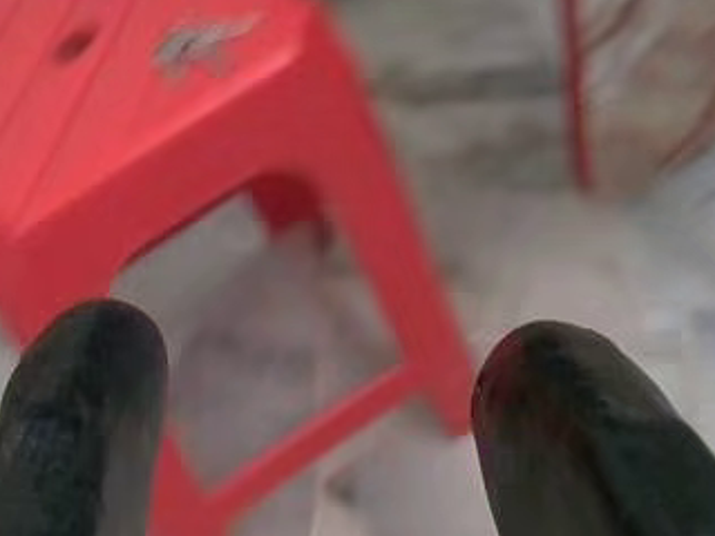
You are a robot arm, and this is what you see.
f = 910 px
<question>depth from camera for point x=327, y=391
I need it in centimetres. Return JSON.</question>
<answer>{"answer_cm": 90.7}</answer>
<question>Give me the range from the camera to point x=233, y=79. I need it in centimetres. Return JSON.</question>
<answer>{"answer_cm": 53.1}</answer>
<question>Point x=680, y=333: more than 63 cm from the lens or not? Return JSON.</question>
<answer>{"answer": true}</answer>
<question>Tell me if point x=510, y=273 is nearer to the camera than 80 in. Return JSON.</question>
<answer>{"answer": true}</answer>
